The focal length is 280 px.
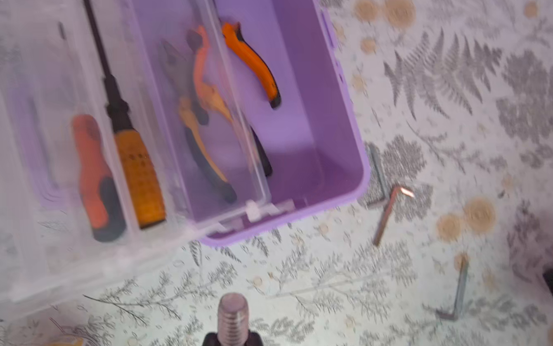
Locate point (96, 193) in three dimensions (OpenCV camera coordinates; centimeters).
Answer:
(-12.1, 1.3, 16.8)

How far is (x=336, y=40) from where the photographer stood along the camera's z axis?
0.336 metres

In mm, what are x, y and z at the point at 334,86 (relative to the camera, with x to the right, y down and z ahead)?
(47, -69, 252)

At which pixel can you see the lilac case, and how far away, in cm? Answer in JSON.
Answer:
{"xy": [307, 122], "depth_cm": 31.3}

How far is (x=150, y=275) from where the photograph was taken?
10.10 inches

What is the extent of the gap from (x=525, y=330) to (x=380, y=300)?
17.9cm

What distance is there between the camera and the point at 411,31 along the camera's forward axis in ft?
1.188

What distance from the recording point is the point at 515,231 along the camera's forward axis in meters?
0.368

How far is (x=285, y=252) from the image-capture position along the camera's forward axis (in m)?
0.295

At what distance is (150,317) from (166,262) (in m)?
0.052

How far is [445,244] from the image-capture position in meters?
0.344

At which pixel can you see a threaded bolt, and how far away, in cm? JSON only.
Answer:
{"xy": [233, 311], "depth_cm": 8.1}

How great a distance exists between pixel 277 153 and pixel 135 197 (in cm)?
16.2

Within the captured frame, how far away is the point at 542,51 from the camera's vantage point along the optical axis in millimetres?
405

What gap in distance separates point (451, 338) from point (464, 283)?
0.058 m

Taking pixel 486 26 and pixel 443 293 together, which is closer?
pixel 443 293

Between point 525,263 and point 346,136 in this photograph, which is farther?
point 525,263

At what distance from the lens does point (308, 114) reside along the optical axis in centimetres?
30.7

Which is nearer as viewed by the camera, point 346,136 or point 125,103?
point 125,103
